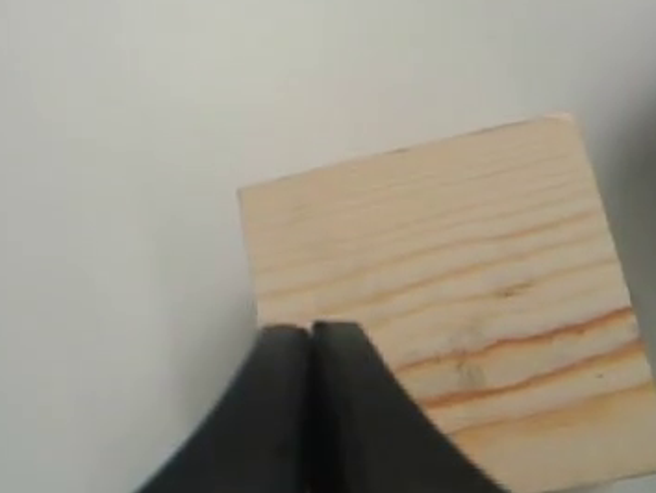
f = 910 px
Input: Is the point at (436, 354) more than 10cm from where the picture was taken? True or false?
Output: true
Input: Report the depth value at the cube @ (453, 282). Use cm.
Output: I'd say 20.1cm.
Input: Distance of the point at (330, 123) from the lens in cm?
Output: Roughly 29.6cm.
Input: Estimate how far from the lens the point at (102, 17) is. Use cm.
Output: Approximately 31.6cm.
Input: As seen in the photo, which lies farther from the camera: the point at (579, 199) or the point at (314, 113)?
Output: The point at (314, 113), by depth.
